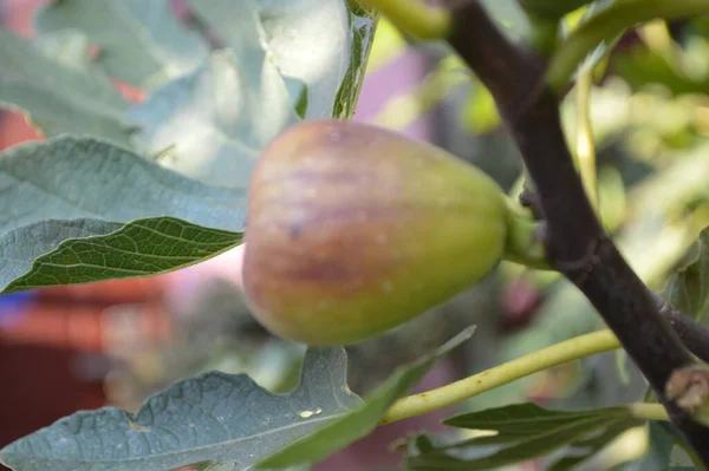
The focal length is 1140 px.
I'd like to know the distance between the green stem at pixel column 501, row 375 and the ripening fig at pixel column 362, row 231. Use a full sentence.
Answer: The green stem at pixel column 501, row 375 and the ripening fig at pixel column 362, row 231 sit about 6.8 centimeters from each other.
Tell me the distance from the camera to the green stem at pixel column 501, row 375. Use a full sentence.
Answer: The scene depth at the green stem at pixel column 501, row 375 is 24.8 centimeters.
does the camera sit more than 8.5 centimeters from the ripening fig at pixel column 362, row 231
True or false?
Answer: True.
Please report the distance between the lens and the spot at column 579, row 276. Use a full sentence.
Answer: The spot at column 579, row 276 appears at a camera distance of 20.3 centimeters.
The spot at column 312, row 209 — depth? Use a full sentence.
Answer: The distance from the camera to the spot at column 312, row 209 is 19.8 centimeters.
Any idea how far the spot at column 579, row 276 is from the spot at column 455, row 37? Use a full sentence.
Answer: The actual distance between the spot at column 579, row 276 and the spot at column 455, row 37 is close to 4.9 centimeters.
